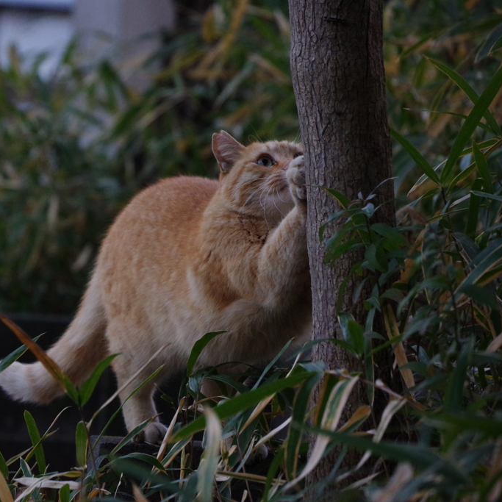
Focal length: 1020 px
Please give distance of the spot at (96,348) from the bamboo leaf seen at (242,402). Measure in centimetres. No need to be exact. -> 52
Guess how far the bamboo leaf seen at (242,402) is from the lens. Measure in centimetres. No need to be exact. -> 93
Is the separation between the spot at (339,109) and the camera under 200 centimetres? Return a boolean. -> True
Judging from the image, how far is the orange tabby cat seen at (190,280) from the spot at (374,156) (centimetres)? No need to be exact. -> 34
